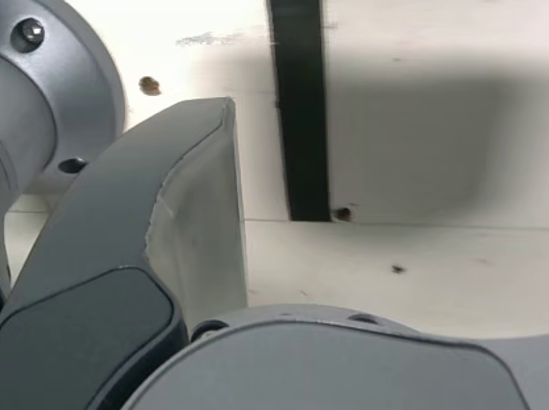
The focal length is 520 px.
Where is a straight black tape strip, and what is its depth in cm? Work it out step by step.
Location: (294, 32)
Endpoints: (270, 41), (323, 39)
Size in the image = √((323 − 270)² + (41 − 39)²) = 53 px
True size ≈ 1.9 cm
Depth = focal length × true size ÷ size in the image = 520 × 1.9 ÷ 53 = 18.6 cm
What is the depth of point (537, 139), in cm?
19.7
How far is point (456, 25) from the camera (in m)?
0.178
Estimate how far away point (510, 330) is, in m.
0.260
